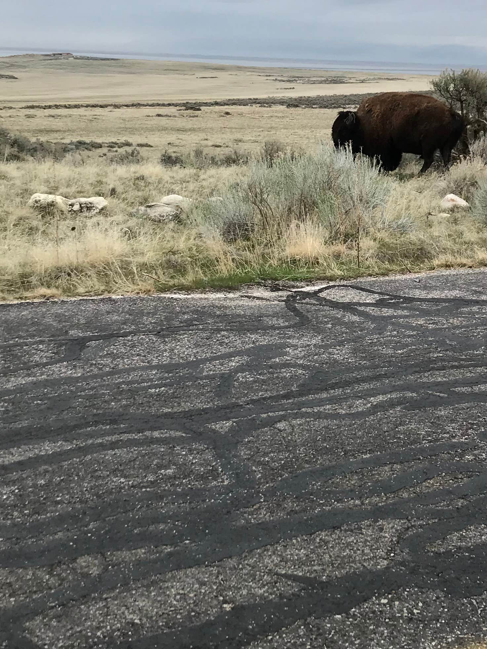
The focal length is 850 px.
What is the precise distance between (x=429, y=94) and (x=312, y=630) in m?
19.9

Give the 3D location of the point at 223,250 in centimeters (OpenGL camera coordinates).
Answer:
(-23, 88, -1004)

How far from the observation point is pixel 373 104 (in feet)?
60.2

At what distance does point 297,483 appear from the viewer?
4.30 meters

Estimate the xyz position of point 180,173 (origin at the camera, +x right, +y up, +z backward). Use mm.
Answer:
(-1553, 3730, -21058)

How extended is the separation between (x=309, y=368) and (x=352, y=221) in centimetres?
550

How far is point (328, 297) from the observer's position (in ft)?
27.0

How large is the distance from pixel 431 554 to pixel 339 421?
1.55 m

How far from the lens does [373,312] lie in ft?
25.0

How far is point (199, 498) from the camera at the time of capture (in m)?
4.18

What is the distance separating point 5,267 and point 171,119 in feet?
141

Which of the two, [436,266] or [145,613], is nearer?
[145,613]

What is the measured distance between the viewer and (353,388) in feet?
18.5

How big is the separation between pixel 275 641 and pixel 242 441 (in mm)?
1789

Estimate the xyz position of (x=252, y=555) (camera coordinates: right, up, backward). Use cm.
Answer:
(5, -94, -366)

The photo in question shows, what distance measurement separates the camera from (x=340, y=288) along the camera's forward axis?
863 cm

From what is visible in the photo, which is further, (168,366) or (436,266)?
(436,266)

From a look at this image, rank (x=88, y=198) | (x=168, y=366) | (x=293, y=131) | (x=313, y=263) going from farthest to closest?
(x=293, y=131), (x=88, y=198), (x=313, y=263), (x=168, y=366)

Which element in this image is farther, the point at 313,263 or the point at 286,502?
the point at 313,263

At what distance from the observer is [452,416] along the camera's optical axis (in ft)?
16.7

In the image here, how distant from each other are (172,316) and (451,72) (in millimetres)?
17550

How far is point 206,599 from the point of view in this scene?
133 inches

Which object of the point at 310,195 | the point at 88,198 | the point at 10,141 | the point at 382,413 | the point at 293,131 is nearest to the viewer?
the point at 382,413
